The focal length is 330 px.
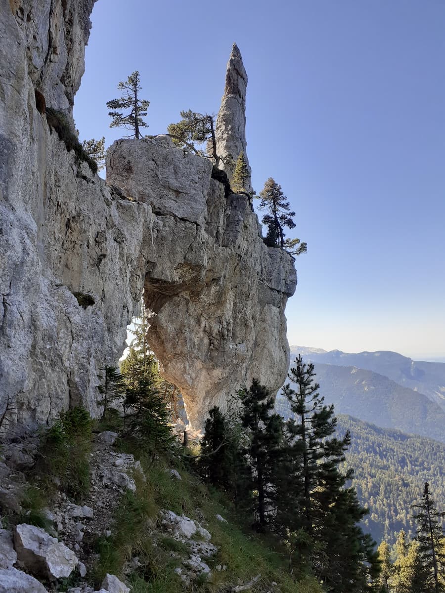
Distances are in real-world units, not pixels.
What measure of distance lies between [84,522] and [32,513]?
4.64ft

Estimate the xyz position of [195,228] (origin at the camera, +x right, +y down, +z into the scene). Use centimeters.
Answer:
(-225, -567, 2738)

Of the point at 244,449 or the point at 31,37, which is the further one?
the point at 244,449

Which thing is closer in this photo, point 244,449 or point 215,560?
point 215,560

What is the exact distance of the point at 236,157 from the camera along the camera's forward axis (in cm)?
4481

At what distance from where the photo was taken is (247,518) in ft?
51.8

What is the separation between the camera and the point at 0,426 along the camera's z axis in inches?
286

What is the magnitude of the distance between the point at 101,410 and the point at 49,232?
742 centimetres

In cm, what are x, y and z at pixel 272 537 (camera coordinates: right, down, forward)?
(245, 1188, 1619)

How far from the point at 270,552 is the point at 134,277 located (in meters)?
17.1

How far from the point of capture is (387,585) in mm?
41750

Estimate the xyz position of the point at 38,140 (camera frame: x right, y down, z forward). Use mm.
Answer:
(-5926, -5036, 10570)

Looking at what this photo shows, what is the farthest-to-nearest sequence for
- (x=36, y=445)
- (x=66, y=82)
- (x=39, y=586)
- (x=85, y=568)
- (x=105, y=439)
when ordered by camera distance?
(x=66, y=82), (x=105, y=439), (x=36, y=445), (x=85, y=568), (x=39, y=586)

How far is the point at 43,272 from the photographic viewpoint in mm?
11023

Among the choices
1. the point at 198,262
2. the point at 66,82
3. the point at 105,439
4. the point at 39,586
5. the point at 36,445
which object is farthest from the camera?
the point at 198,262

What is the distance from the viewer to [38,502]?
6.27 metres

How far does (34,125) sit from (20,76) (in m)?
1.67

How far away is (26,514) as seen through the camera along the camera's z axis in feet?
19.4

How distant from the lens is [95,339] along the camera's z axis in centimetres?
1334

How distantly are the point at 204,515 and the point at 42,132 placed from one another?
15.0 m

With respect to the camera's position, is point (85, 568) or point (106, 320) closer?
point (85, 568)

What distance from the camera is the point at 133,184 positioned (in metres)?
25.8

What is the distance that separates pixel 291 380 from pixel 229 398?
632 inches
